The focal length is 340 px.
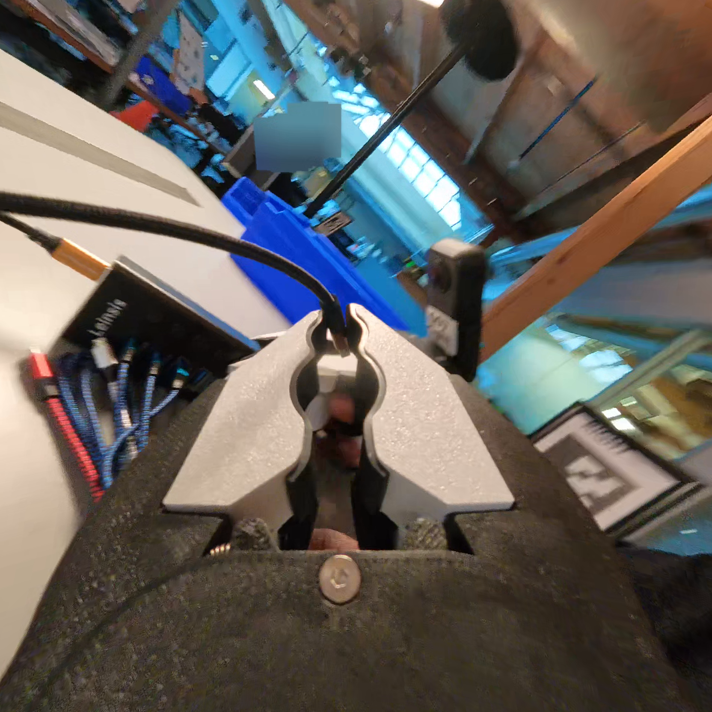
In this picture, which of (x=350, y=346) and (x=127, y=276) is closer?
(x=350, y=346)

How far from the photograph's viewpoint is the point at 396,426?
82mm

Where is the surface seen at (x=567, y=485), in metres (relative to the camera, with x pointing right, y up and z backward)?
(0.041, -0.025, -0.071)

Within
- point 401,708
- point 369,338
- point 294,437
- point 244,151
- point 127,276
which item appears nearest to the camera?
point 401,708

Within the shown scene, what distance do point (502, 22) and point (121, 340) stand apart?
1.693 m

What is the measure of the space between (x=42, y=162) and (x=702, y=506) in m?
2.545

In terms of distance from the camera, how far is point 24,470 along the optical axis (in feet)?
0.400

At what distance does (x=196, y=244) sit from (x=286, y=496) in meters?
0.417

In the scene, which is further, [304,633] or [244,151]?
[244,151]

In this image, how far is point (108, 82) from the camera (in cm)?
50.4

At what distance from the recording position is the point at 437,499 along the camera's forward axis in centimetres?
6.7

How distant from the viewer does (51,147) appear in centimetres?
29.8

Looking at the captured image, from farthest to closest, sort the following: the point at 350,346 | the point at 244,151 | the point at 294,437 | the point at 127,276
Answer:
the point at 244,151, the point at 127,276, the point at 350,346, the point at 294,437

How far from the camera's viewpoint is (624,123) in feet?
10.210

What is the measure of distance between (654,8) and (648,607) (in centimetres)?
256.4

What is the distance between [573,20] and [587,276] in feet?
4.207

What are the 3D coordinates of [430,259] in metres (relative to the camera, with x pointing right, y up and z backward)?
(0.054, 0.073, -0.259)

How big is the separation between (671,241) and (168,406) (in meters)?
4.840

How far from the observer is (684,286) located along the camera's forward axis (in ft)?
10.452

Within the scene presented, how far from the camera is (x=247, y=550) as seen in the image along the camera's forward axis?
57mm

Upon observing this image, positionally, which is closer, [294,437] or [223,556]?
[223,556]

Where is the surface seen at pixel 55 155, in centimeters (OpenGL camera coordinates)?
(-27.3, 18.2, -29.1)

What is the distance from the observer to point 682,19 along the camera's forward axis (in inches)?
64.55
